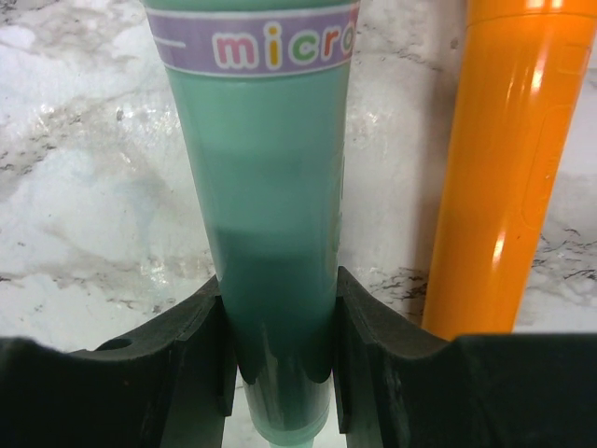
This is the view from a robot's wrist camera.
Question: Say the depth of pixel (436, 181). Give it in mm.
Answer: Roughly 146mm.

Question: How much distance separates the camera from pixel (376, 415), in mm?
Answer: It's roughly 61mm from the lens.

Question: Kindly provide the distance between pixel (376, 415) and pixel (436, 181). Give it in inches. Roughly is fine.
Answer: I get 4in.

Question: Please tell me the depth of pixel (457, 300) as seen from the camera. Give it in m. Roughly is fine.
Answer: 0.13m or so.

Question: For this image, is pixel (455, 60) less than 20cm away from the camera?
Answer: yes

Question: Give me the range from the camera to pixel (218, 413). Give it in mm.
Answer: Close to 96mm.

